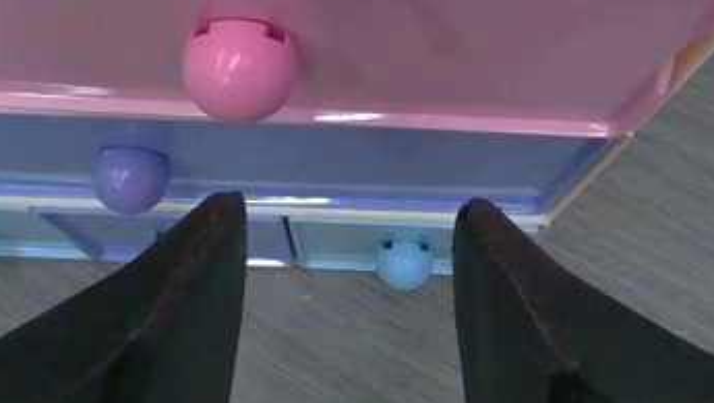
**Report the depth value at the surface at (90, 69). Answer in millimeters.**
about 164mm

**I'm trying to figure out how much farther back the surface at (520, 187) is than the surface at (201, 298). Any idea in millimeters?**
about 112mm

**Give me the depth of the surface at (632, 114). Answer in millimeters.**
about 170mm

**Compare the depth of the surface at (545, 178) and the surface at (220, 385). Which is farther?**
the surface at (545, 178)

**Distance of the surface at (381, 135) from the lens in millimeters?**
about 194mm

